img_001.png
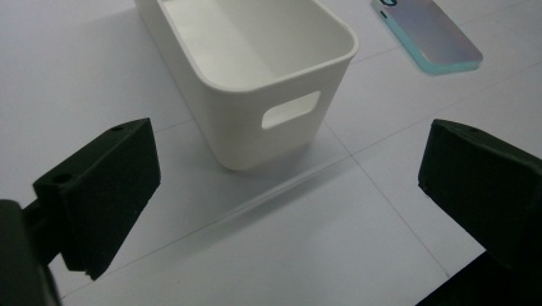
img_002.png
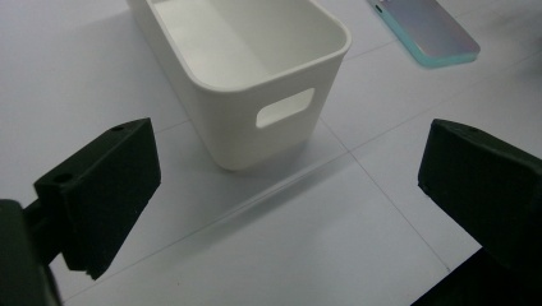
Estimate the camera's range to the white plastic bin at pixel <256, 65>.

The white plastic bin at pixel <256, 65> sits 27.6 centimetres from the camera.

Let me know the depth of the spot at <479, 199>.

The range from the camera to the spot at <479, 199> is 6.9 centimetres.

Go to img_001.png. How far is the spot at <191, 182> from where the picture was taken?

Measured from the camera, the spot at <191, 182> is 20.8 centimetres away.

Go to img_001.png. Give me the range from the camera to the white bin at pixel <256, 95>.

The photo places the white bin at pixel <256, 95> at a depth of 14.0 centimetres.

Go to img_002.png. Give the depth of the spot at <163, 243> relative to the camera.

The depth of the spot at <163, 243> is 18.4 centimetres.

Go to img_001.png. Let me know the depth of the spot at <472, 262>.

The z-distance from the camera to the spot at <472, 262> is 19.1 centimetres.

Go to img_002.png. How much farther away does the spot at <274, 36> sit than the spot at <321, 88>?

The spot at <274, 36> is farther from the camera than the spot at <321, 88> by 6.4 centimetres.

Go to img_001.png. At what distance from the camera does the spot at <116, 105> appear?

The spot at <116, 105> is at a depth of 24.2 centimetres.

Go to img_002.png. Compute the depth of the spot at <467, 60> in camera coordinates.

The spot at <467, 60> lies at roughly 30.2 centimetres from the camera.

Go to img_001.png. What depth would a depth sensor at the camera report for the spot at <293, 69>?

The camera sees the spot at <293, 69> at a depth of 23.6 centimetres.

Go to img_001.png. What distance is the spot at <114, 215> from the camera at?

The spot at <114, 215> has a depth from the camera of 6.9 centimetres.

